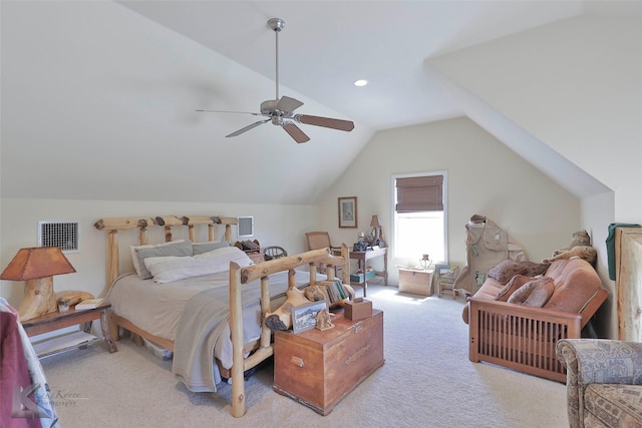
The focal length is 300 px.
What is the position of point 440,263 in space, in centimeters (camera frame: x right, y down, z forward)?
(198, 81, 501)

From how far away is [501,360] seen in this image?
266cm

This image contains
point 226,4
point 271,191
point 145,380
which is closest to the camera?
point 226,4

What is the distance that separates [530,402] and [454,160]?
11.6ft

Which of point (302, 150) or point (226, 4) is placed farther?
point (302, 150)

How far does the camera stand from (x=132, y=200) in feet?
12.1

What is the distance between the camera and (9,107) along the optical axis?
7.29 ft

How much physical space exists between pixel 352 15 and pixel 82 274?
3.62 meters

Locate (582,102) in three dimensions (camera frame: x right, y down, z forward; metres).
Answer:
(2.02, -0.86, 2.35)

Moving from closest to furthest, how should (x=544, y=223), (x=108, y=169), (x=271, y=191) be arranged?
(x=108, y=169)
(x=544, y=223)
(x=271, y=191)

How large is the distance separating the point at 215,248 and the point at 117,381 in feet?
5.94

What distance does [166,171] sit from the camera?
359 centimetres

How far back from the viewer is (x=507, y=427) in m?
1.92

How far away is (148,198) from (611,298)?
478 cm

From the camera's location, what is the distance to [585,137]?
7.70 ft

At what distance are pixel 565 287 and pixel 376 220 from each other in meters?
3.20

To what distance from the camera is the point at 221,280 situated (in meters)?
3.09

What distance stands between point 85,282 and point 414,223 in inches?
184

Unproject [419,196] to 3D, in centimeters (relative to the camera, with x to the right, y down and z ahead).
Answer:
(169, -29, 518)

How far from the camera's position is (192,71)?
2.72 m

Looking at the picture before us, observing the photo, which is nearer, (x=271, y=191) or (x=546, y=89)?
(x=546, y=89)

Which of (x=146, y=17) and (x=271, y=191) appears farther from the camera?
(x=271, y=191)

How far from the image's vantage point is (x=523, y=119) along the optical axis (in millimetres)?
2527
